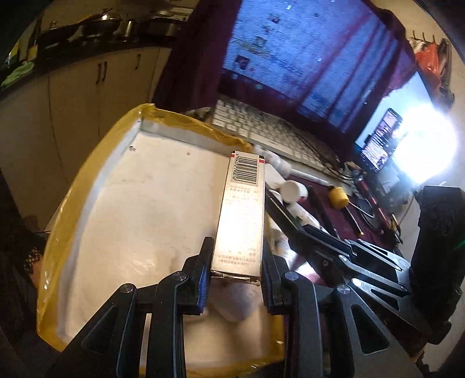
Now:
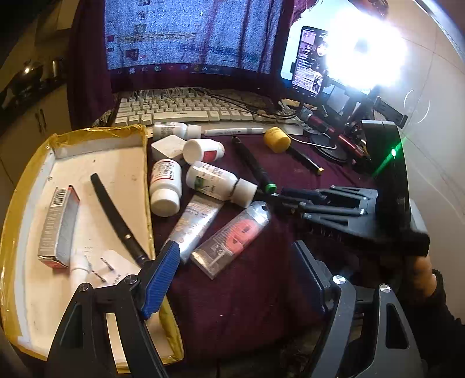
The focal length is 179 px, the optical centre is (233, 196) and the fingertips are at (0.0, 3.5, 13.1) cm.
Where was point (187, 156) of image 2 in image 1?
[286, 194]
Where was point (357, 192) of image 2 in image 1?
[388, 257]
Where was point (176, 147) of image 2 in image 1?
[274, 179]
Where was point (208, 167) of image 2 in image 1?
[305, 211]
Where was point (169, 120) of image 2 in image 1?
[263, 145]
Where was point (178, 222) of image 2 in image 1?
[278, 250]
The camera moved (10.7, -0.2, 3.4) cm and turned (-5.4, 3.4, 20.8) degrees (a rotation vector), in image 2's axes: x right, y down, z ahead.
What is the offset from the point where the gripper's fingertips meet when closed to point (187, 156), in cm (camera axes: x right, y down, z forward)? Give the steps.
Match in image 1: (286, 194)
Lens distortion: small
Corrected for the turn = (286, 194) rotated by (5.4, -3.4, -20.8) degrees = (268, 161)
Disparity in x = 268 − 187 = 81 px
Pixels from centre = 268 − 233 = 35 px
Depth = (focal length × move right − pixels from centre × move ahead) / disparity = (179 × 10.7 − 35 × 3.4) / 81 = (1915.3 − 119) / 81 = 1796.3 / 81 = 22.2 cm
Right of the camera ≈ -5.9 cm
Down from the camera ≈ -5.1 cm
From the fingertips = (right, down, depth) − fingertips = (-5.9, -5.1, 22.2) − (0.0, 3.5, 13.1) = (-5.9, -8.6, 9.1) cm
If I closed now, would that point be between the fingertips? no
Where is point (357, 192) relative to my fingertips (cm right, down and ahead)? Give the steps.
Match in image 1: (388, 257)
Lens distortion: too large to triangulate
Depth ≈ 17.3 cm
Right of the camera ≈ 14.6 cm
Down from the camera ≈ -0.5 cm
From the fingertips = (right, down, depth) − fingertips = (14.6, -0.5, 17.3) − (0.0, 3.5, 13.1) = (14.6, -4.0, 4.2) cm
If I closed now, would that point be between the fingertips? no
